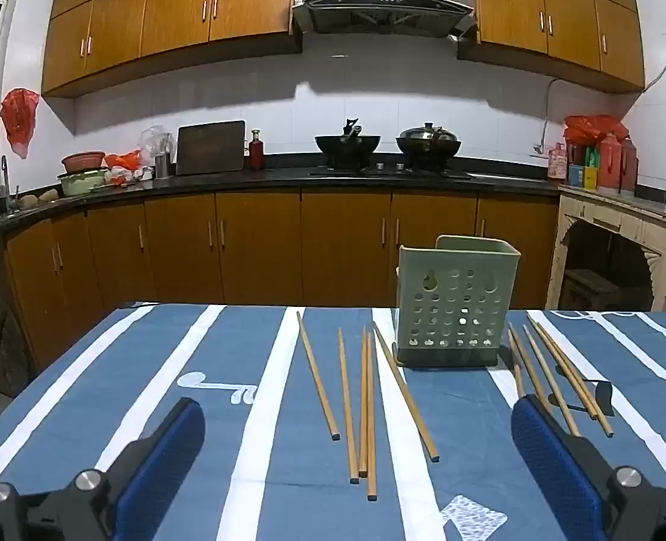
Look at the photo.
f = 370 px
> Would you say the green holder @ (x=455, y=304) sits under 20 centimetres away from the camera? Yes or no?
no
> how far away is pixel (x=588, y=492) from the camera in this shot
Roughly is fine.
Seen from the camera, pixel (x=588, y=492) lies at a depth of 6 centimetres.
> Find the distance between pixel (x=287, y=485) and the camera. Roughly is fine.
The distance from the camera to pixel (x=287, y=485) is 25 centimetres.
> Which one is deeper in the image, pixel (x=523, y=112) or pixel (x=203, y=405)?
Of pixel (x=203, y=405) and pixel (x=523, y=112), the more distant from the viewpoint is pixel (x=523, y=112).
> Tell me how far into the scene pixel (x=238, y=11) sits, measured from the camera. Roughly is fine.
The depth of pixel (x=238, y=11) is 146 centimetres.
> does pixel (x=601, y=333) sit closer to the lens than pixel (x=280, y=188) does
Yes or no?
yes
